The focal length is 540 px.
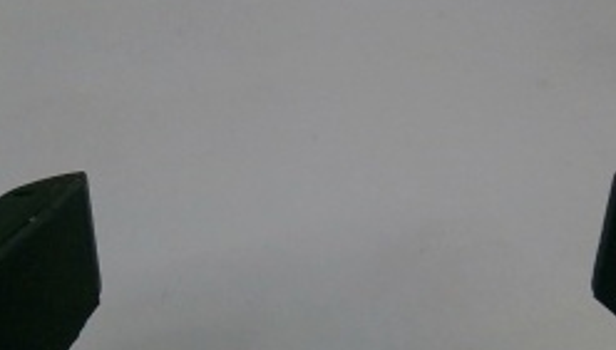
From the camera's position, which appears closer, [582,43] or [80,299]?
[80,299]

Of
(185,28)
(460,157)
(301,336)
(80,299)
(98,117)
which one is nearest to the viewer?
(80,299)

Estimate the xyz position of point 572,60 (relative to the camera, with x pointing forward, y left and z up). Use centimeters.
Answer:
(35.9, -17.6, 7.6)

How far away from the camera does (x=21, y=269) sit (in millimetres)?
71

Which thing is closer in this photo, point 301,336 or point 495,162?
point 301,336

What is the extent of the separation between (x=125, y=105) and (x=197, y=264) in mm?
96

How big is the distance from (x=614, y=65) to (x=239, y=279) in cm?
29.9

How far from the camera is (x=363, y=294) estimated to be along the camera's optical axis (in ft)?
0.739

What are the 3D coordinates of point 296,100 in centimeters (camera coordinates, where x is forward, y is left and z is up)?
(29.0, 0.6, 4.0)

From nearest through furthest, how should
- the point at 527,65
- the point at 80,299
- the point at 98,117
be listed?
the point at 80,299
the point at 98,117
the point at 527,65

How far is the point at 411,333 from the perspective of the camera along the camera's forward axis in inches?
8.57

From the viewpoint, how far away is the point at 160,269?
8.52 inches

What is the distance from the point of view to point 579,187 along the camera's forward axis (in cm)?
28.6

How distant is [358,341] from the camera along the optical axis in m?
0.212

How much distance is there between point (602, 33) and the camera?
38.6 cm

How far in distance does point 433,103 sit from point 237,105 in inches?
4.39

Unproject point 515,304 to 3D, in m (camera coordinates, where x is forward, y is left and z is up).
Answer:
(0.235, -0.091, -0.057)

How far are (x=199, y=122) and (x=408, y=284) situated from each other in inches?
4.99

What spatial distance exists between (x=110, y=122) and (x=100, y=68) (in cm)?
3.9

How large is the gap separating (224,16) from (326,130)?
0.102 meters

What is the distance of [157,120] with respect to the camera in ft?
0.868

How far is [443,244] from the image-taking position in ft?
0.814
